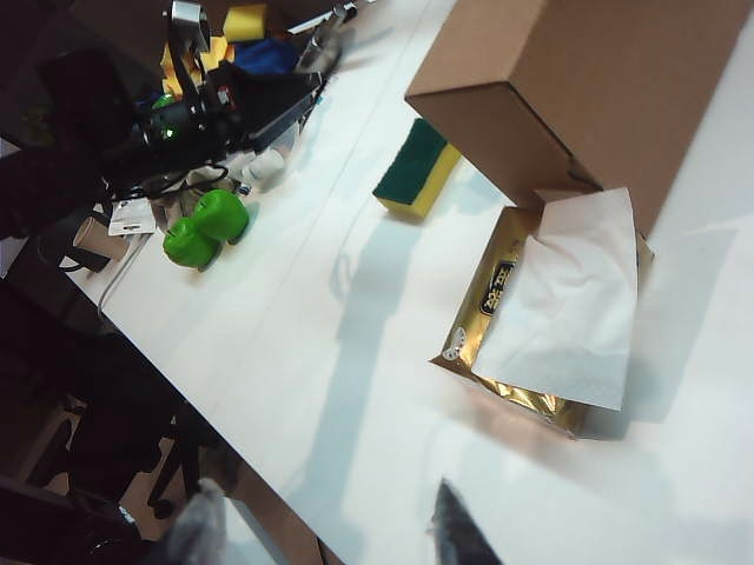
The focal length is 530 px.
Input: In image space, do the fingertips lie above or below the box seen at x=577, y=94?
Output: below
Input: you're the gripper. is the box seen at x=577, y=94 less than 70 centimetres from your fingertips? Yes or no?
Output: yes
